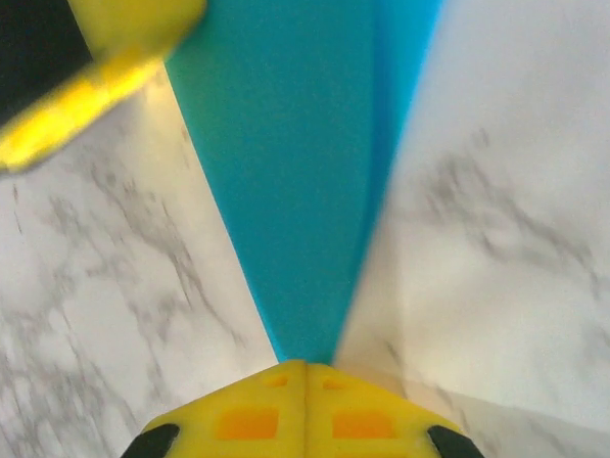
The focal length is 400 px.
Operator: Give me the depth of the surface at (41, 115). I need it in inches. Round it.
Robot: Around 3 inches
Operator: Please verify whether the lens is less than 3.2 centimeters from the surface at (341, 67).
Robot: Nope
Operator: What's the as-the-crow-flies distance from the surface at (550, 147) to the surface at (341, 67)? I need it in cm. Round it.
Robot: Around 4 centimeters
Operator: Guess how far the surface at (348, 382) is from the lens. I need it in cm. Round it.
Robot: Around 8 centimeters
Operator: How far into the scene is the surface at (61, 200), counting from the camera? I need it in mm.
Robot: Around 155 millimeters
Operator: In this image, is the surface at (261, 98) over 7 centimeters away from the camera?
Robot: Yep
